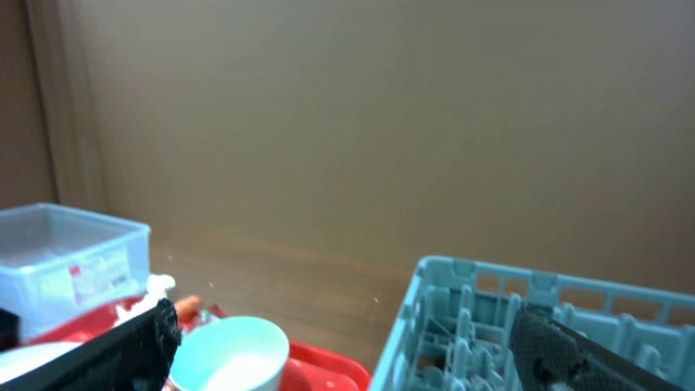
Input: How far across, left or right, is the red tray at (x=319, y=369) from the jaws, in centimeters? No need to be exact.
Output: The off-center distance of the red tray at (x=319, y=369) from the gripper centerline is 3 cm to the left.
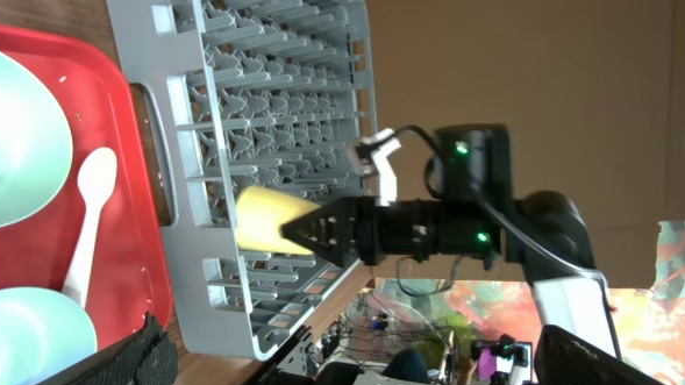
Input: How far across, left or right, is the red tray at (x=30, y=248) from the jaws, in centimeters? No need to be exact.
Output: The off-center distance of the red tray at (x=30, y=248) from the gripper centerline is 26 cm to the left.
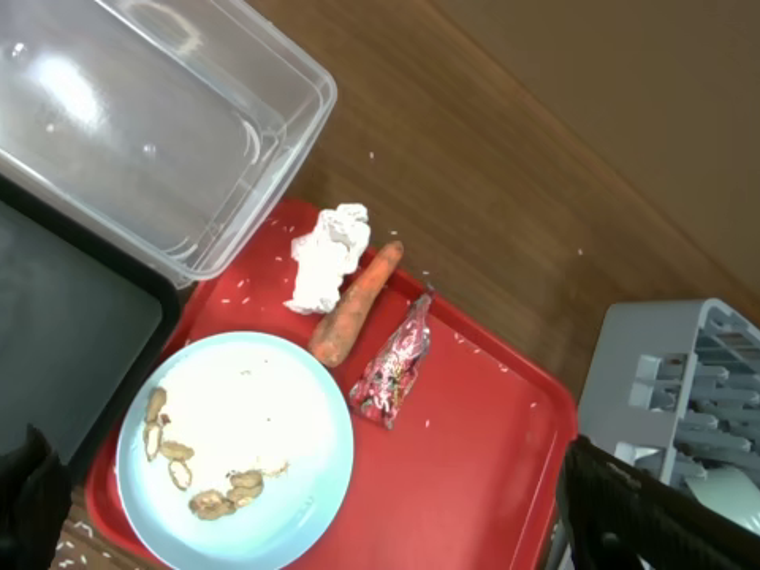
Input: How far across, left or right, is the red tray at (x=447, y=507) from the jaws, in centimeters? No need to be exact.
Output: The off-center distance of the red tray at (x=447, y=507) from the gripper centerline is 12 cm to the right.
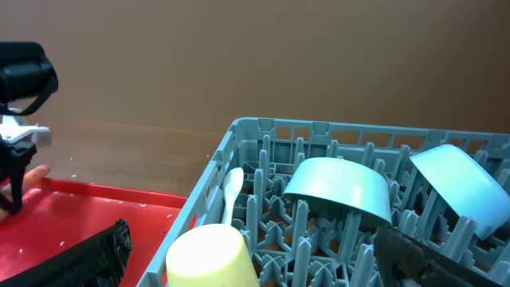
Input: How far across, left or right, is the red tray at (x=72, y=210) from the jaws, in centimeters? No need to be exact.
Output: The off-center distance of the red tray at (x=72, y=210) from the gripper centerline is 27 cm to the left.
